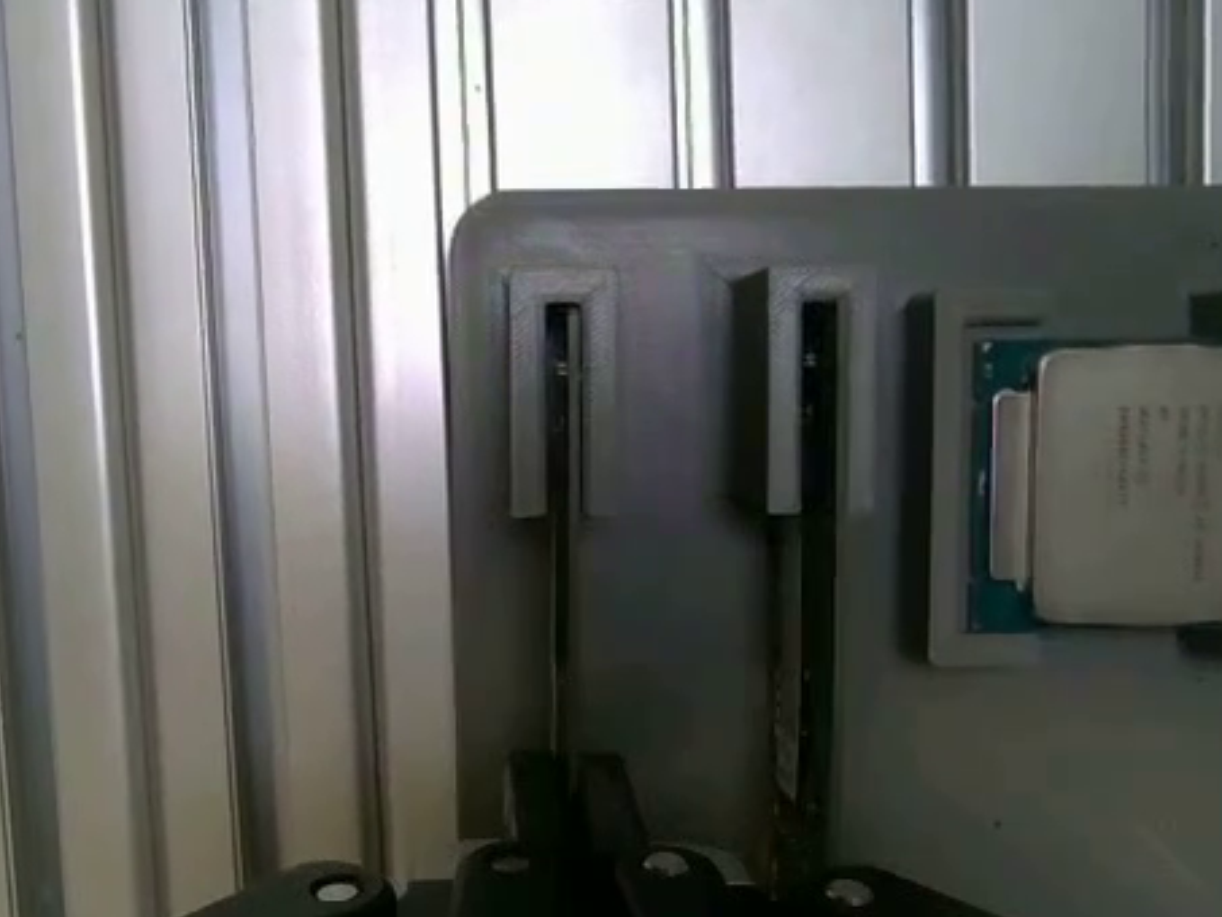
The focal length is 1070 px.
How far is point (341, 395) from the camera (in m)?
0.178
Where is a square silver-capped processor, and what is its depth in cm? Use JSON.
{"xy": [1161, 435], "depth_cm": 15.6}
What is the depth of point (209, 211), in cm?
17.8
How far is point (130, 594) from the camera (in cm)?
17.9
